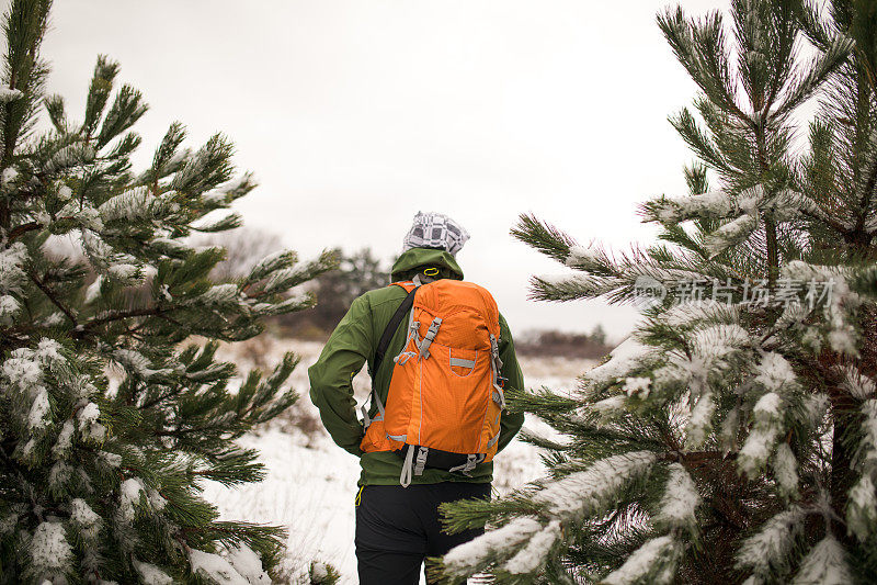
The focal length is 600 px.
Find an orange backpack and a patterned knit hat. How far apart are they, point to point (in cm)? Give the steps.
Orange backpack: at (442, 382), depth ≈ 147.1 cm
Patterned knit hat: at (435, 233), depth ≈ 171.1 cm
Offset in the image plane ≈ 38.8 cm
Depth offset = 171.1 - 147.1 = 24.0 cm
Total distance = sqrt(offset in the image plane^2 + depth offset^2) = sqrt(38.8^2 + 24.0^2) = 45.6 cm
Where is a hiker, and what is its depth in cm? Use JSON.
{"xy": [420, 401], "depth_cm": 146.2}
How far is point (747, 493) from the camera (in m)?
1.089
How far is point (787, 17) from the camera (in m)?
1.119
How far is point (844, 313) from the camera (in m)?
0.821
